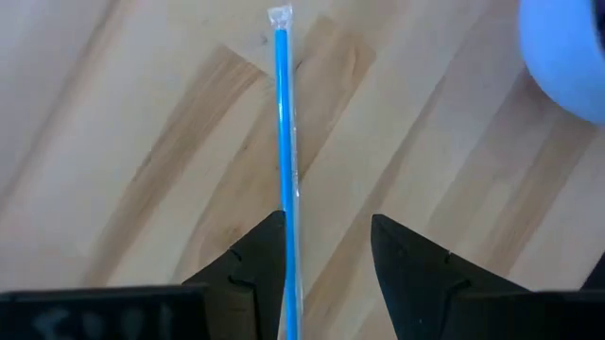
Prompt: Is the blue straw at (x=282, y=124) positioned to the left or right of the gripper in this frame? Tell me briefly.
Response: Should be left.

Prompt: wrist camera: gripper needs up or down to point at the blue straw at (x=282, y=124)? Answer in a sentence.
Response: The gripper should go up.

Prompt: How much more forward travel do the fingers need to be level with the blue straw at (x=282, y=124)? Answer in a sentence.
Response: That'd be 0.089 meters.

